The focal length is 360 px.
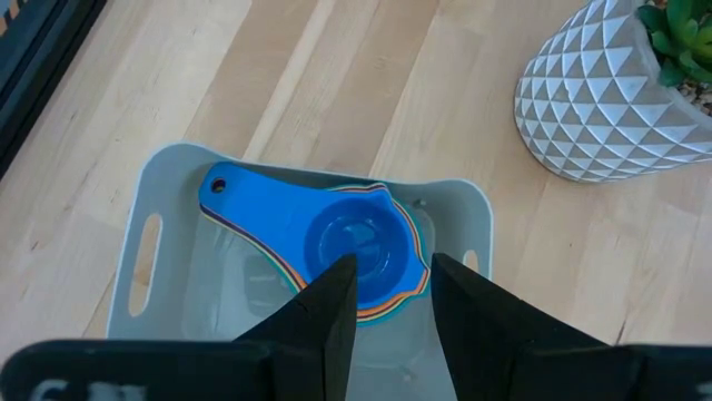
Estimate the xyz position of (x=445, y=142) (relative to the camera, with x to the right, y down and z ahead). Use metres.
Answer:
(0.071, -0.051, 0.295)

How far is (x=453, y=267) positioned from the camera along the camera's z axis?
94mm

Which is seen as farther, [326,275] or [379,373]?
[379,373]

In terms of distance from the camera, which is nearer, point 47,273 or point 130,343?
point 130,343

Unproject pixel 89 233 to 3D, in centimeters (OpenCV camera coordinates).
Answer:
(-19.2, 2.1, 25.4)

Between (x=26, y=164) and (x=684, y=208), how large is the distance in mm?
528

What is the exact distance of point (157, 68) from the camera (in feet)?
0.905

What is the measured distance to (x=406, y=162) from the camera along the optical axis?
0.947ft

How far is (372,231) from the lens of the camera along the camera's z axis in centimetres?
21.5

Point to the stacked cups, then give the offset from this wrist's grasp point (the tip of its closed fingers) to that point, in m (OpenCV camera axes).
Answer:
[356, 241], offset (-0.012, 0.003, 0.106)

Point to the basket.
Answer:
(146, 241)

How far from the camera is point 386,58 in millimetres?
299

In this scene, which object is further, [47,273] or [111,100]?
[111,100]

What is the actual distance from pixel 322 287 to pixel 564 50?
0.243m

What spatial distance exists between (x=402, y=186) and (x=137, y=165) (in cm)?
19.5

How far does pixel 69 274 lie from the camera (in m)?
0.249

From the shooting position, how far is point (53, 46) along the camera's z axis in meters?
0.257

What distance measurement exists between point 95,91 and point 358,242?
0.231 metres

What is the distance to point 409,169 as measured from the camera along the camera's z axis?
28.8 centimetres
